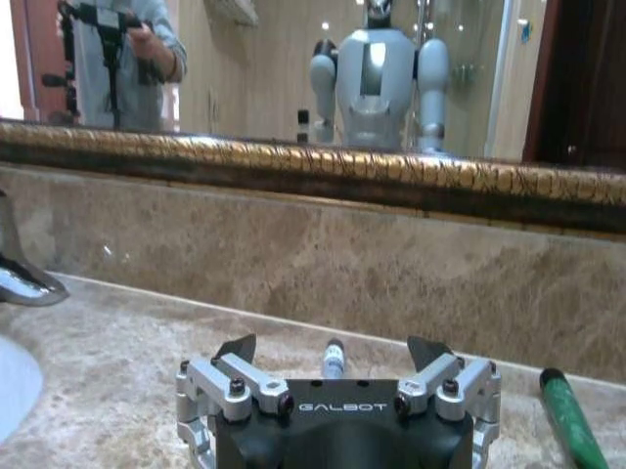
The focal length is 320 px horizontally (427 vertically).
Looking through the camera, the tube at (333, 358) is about 34.0 cm away.
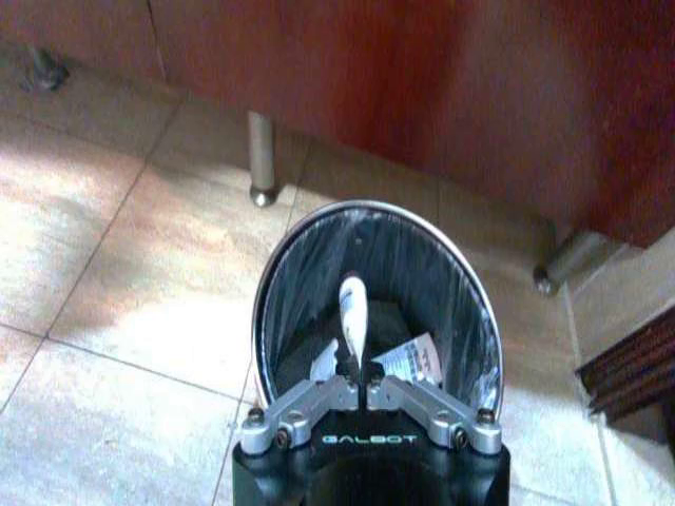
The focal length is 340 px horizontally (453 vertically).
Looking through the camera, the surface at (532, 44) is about 38.3 cm away.
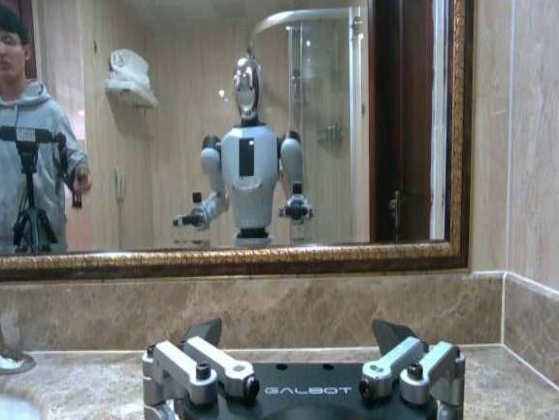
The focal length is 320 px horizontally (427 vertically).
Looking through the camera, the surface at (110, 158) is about 238.5 cm away.
